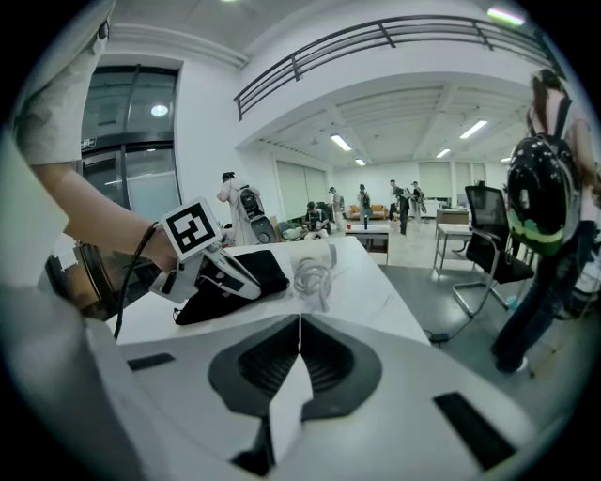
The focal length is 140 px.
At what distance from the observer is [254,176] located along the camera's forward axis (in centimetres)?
298.5

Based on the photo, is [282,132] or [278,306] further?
[282,132]

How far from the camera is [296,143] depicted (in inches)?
133.07

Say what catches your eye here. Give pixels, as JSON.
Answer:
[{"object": "office chair", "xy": [483, 240]}]

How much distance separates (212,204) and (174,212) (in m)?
2.693

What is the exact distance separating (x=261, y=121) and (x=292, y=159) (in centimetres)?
210.5

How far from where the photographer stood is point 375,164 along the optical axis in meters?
4.954

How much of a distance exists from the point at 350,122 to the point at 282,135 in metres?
1.565

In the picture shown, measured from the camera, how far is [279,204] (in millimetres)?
3709

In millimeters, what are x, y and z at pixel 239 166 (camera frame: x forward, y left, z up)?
(2653, 1307, 1613)

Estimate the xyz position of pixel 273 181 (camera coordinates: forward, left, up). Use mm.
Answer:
(3477, 727, 1588)

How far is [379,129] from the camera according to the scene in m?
2.629

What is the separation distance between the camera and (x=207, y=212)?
0.167 m

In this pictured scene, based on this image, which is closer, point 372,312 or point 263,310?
point 372,312

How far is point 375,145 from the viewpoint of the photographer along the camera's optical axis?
11.871ft

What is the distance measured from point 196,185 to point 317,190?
4451 millimetres

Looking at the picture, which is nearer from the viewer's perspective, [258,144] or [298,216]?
[258,144]

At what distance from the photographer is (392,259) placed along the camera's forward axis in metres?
2.303
